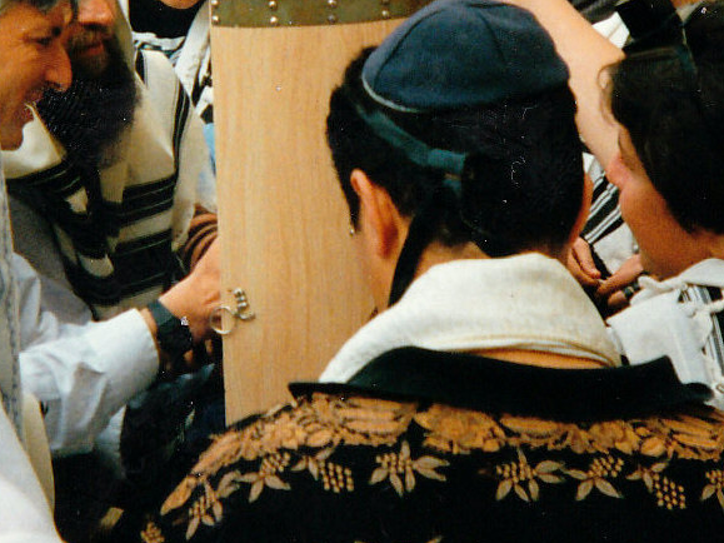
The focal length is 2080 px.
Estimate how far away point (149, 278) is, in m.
2.172
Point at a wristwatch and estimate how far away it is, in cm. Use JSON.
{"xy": [170, 335], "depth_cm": 196.2}
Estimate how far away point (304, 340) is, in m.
1.642
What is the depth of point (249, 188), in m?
1.619
